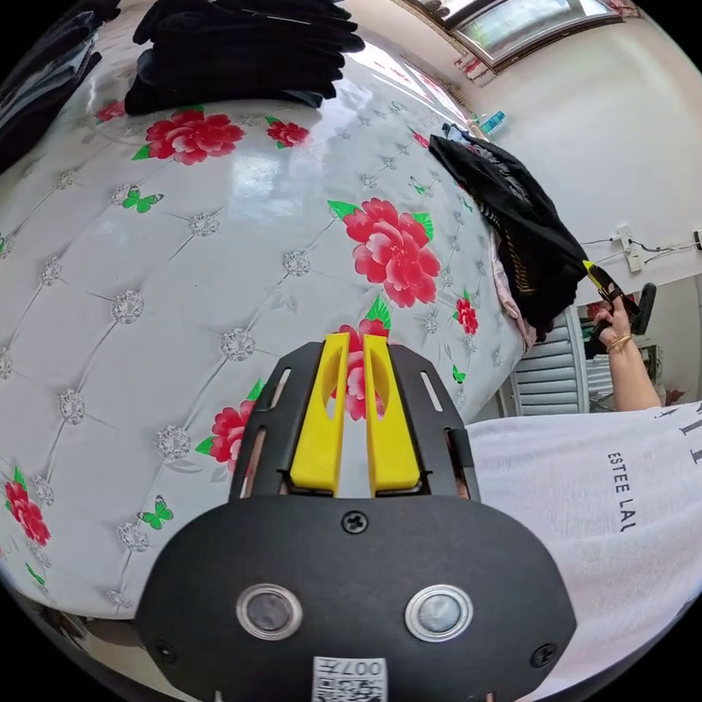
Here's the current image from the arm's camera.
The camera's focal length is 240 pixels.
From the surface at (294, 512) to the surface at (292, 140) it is 473 mm.
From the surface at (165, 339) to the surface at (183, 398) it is 61 mm.
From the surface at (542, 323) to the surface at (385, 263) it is 683 mm.
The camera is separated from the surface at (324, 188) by 320 mm.
